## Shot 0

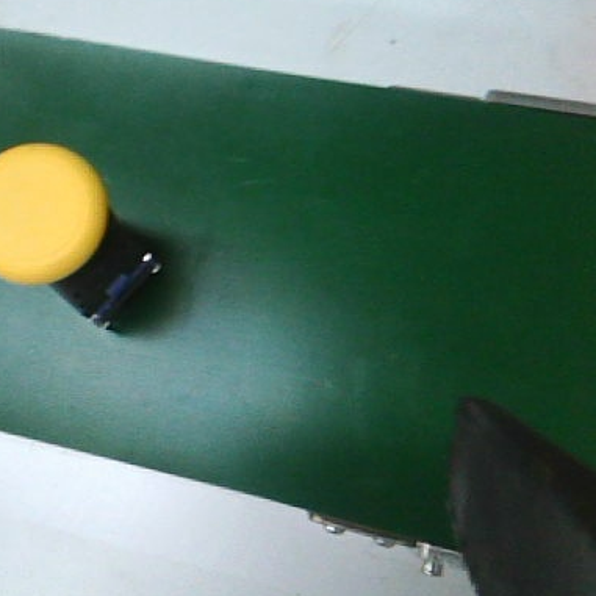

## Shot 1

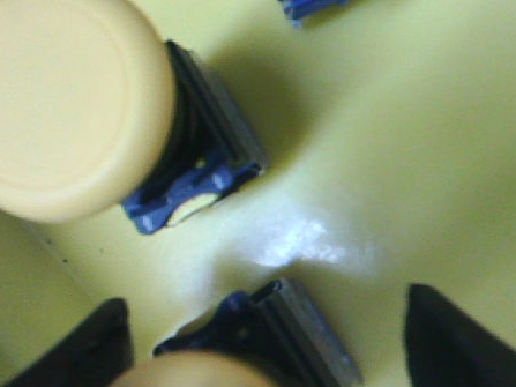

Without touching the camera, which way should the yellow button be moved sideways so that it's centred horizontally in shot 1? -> Right
